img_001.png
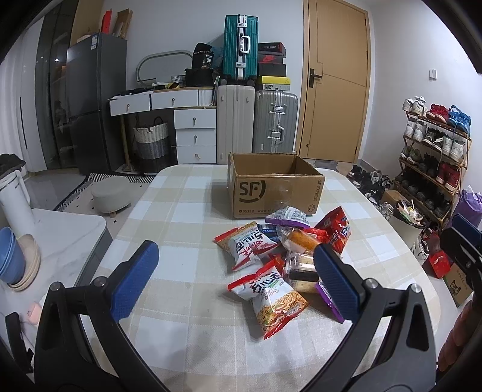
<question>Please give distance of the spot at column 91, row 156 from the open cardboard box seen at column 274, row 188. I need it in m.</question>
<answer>2.1</answer>
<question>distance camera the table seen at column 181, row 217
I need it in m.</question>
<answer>0.4</answer>
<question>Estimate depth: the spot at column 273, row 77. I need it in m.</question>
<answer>1.4</answer>
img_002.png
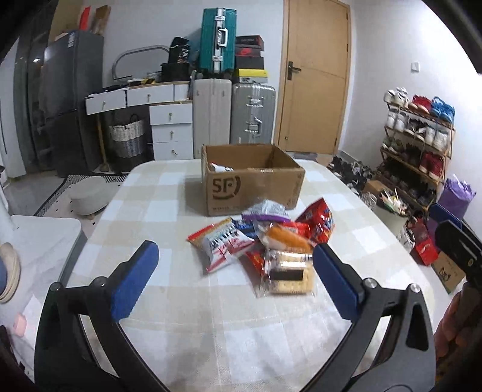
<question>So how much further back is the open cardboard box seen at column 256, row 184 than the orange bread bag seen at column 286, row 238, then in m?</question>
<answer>0.1</answer>
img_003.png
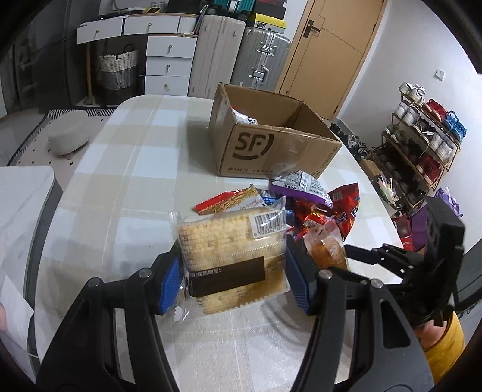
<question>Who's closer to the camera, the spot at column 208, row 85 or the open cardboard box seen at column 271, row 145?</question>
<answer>open cardboard box seen at column 271, row 145</answer>
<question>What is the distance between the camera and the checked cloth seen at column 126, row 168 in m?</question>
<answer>0.3</answer>
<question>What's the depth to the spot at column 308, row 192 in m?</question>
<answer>0.2</answer>
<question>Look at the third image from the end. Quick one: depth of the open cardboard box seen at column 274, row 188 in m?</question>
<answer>0.4</answer>
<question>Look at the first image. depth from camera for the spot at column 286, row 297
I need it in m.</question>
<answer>0.2</answer>
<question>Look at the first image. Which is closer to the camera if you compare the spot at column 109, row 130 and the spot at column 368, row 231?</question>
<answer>spot at column 368, row 231</answer>
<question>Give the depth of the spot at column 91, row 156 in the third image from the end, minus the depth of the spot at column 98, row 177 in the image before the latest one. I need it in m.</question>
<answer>0.5</answer>
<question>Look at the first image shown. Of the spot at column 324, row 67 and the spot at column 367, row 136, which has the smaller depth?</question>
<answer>spot at column 324, row 67</answer>
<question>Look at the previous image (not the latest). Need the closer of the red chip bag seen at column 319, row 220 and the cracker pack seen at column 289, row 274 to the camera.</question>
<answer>cracker pack</answer>
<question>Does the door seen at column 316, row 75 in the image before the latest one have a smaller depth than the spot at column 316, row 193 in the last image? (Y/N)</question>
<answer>N.</answer>
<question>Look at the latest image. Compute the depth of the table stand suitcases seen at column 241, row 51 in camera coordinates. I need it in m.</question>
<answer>1.1</answer>
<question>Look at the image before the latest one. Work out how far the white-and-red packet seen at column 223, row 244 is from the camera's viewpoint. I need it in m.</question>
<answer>0.3</answer>
